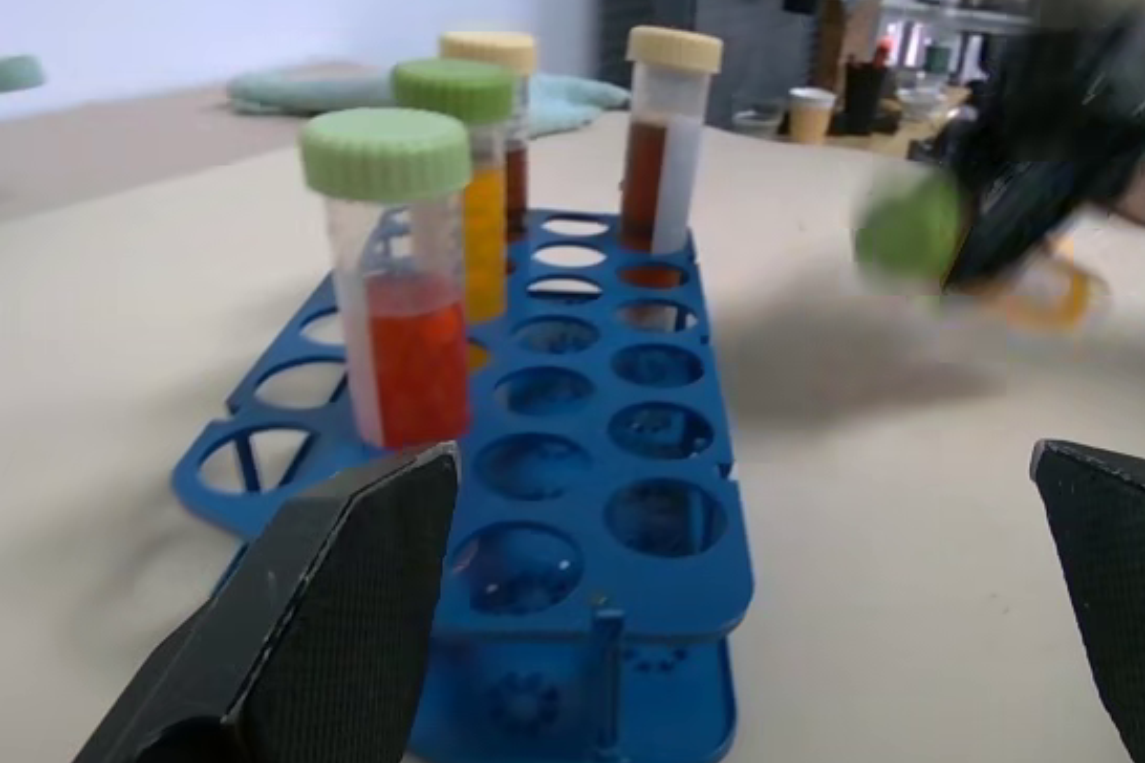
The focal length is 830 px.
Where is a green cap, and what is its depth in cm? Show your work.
Position in the image: (389, 156)
Edge pixels: (303, 156), (468, 156)
Span in the image = 468 - 303 = 165 px
Real span ≈ 3.2 cm
Depth = focal length · real span / span in the image = 830 · 3.2 / 165 = 16.1 cm
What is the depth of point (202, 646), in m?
0.06
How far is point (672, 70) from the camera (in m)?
0.30
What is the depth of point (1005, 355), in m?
0.36
